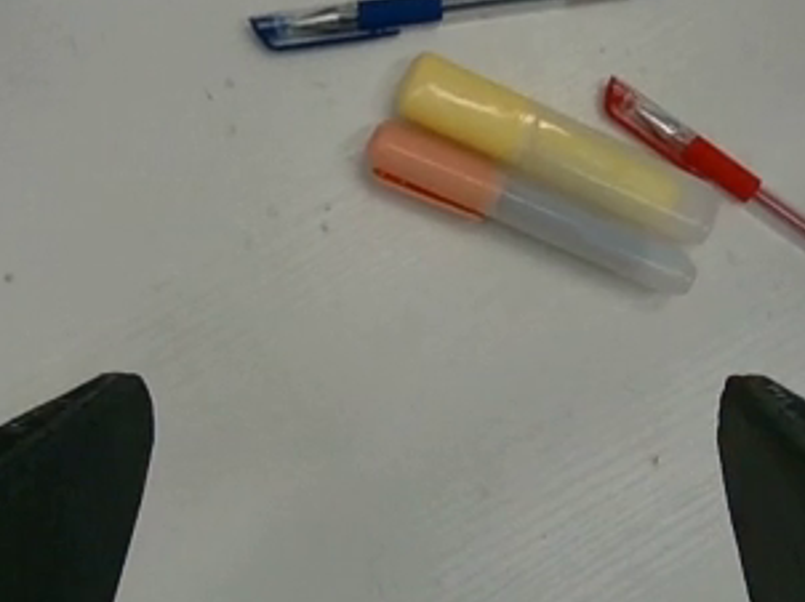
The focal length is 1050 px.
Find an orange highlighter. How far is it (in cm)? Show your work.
Position in the image: (414, 161)
Edges: (372, 143), (691, 280)
Span in pixels = √((691 − 372)² + (280 − 143)²) = 347 px
True span ≈ 11.7 cm
Distance = focal length × true span ÷ span in pixels = 1050 × 11.7 ÷ 347 = 35.4 cm
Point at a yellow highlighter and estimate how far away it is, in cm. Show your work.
Position in the image: (449, 99)
Edges: (406, 80), (710, 223)
Span in pixels = √((710 − 406)² + (223 − 80)²) = 336 px
True span ≈ 11.7 cm
Distance = focal length × true span ÷ span in pixels = 1050 × 11.7 ÷ 336 = 36.6 cm
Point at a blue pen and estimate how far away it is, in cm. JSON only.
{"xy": [366, 19], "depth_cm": 35.4}
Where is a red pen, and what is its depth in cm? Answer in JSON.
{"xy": [633, 107], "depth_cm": 36.9}
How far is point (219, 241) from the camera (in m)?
0.34
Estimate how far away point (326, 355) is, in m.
0.35
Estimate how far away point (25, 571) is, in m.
0.11
